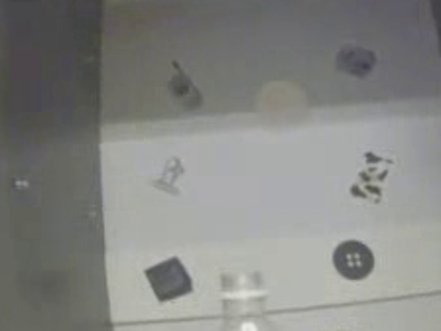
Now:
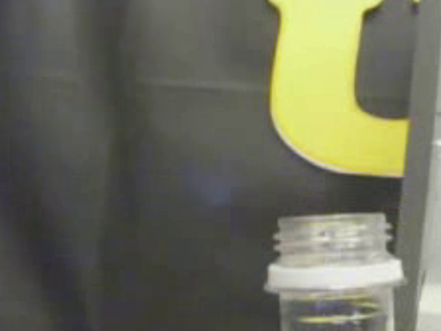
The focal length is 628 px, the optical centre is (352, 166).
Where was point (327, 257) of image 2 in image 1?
moved
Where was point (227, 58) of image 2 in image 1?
out of view
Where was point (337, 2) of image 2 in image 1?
hidden
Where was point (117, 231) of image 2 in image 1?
out of view
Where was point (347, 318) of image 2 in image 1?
moved
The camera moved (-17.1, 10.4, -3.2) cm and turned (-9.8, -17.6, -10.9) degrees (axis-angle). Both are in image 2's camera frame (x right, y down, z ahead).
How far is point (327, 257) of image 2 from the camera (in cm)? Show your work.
Same point in image 1: it moved, so can't triangulate
Estimated depth ≈ 12.5 cm
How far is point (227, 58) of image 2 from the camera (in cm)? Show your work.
Same point in image 1: out of view, so can't triangulate
Estimated depth ≈ 89.7 cm
